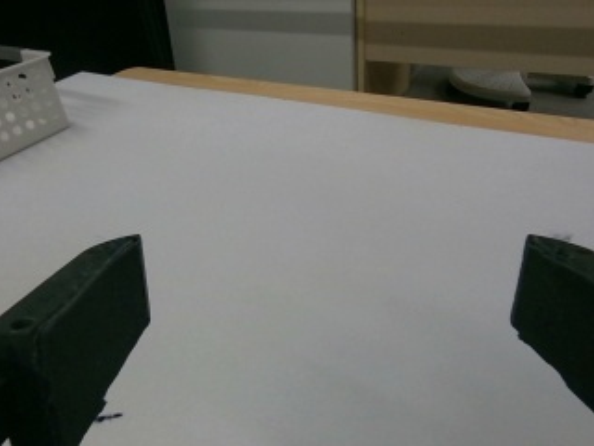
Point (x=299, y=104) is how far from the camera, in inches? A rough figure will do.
18

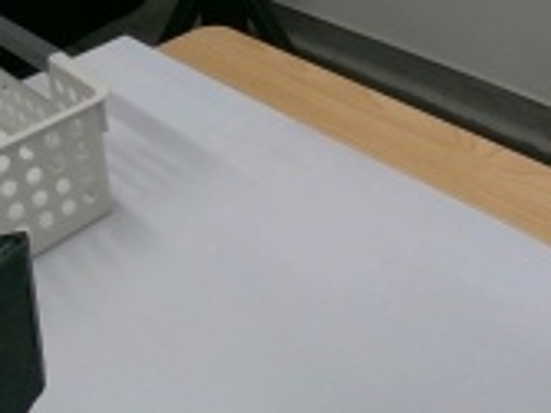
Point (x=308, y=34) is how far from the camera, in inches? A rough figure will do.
72

